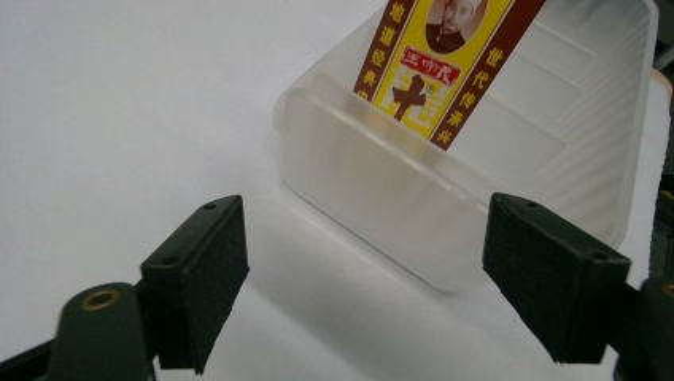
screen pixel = not in the image
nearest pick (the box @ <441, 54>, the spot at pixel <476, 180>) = the box @ <441, 54>
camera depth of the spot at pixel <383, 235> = 179 mm
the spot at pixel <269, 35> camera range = 268 mm
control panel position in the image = not in this picture
